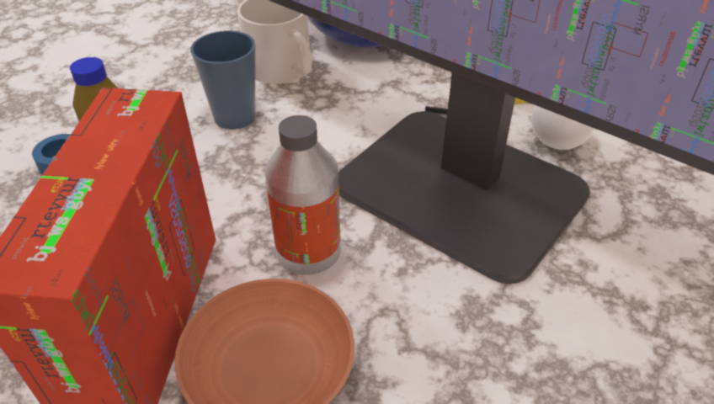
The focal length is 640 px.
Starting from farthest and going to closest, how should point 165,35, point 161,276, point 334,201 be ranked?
point 165,35
point 334,201
point 161,276

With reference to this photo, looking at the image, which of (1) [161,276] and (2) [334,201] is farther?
(2) [334,201]

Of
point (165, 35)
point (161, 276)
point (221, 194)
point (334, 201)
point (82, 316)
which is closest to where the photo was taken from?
point (82, 316)

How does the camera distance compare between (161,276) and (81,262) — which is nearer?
(81,262)

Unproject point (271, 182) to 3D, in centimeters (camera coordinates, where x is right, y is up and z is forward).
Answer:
(-6.8, 1.6, 51.0)

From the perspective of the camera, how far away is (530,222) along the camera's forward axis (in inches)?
23.75

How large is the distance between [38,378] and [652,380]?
442mm

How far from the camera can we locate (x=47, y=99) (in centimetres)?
77.2

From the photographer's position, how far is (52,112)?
0.753 meters

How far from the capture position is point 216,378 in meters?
0.491

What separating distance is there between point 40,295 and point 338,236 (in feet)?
0.895

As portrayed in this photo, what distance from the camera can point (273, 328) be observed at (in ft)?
1.724

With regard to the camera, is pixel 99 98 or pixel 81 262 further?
pixel 99 98

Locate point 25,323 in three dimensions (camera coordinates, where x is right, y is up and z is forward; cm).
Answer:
(-18.9, -7.0, 36.5)

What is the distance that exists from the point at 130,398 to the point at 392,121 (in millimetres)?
427

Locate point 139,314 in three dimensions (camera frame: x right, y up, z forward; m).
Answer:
(-0.148, -0.077, 0.435)

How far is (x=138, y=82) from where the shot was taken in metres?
0.798

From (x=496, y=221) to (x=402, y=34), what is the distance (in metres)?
0.195

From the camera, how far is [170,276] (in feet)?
1.606

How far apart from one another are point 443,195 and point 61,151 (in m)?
0.348

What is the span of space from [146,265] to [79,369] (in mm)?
80

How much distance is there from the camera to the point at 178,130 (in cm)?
48.5

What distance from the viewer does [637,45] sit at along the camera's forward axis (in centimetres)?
44.8
